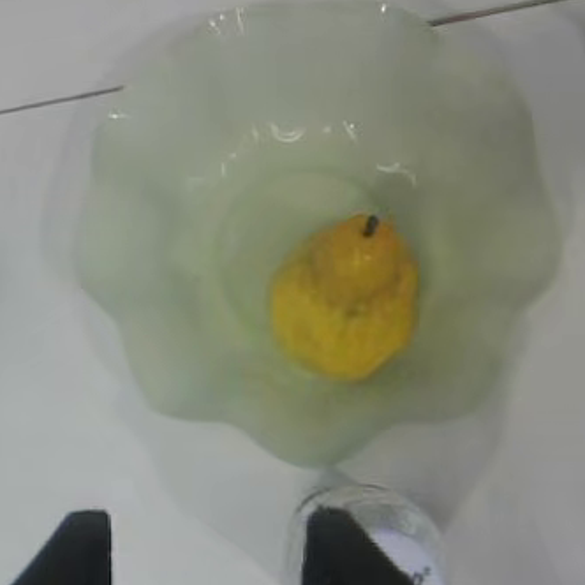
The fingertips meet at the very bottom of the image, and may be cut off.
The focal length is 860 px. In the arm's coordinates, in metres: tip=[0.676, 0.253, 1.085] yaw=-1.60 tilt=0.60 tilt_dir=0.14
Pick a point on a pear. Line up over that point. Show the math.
Pear: pixel (344, 296)
Spot straight below the gripper: (265, 550)
Error right in the picture ≈ 0.037 m
Error up in the picture ≈ 0.106 m
Picture right, in the arm's axes = (cos(yaw), sin(yaw)) = (cos(-1.60), sin(-1.60)) = (-0.029, -1.000)
Picture up, in the arm's axes = (-sin(yaw), cos(yaw)) = (1.000, -0.029)
Move = error right · picture right + error up · picture up = 0.037 · (-0.029, -1.000) + 0.106 · (1.000, -0.029) = (0.105, -0.040) m
Target = tip + move = (0.676, 0.253) + (0.105, -0.040) = (0.781, 0.213) m
Length of the move = √(0.105² + (-0.040)²) = 0.112 m
Already lined up (within 0.02 m)? 0.112 ≥ 0.02, so no
